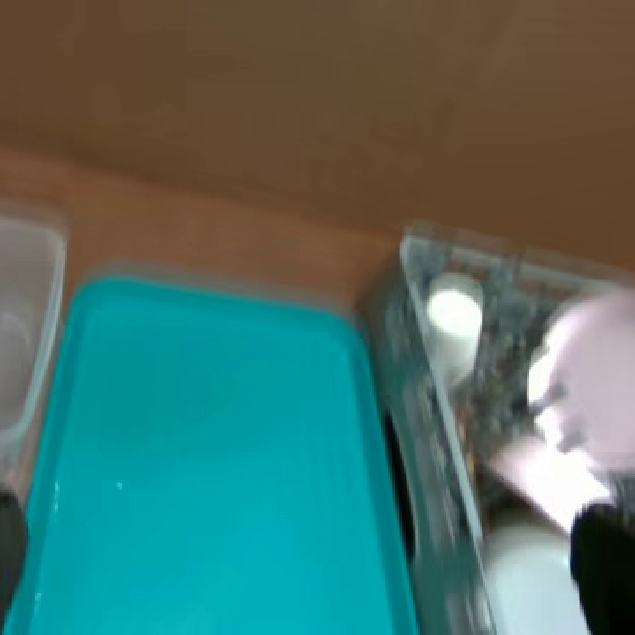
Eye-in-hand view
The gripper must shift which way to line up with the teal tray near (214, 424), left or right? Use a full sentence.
The lateral correction needed for the teal tray near (214, 424) is to the left.
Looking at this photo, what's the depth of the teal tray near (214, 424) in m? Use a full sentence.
Looking through the camera, the teal tray near (214, 424) is about 0.516 m away.
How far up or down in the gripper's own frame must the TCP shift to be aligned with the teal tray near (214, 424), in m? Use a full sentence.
The TCP, moving up or down in the gripper frame to center on the teal tray near (214, 424), needs to go 0.239 m down.
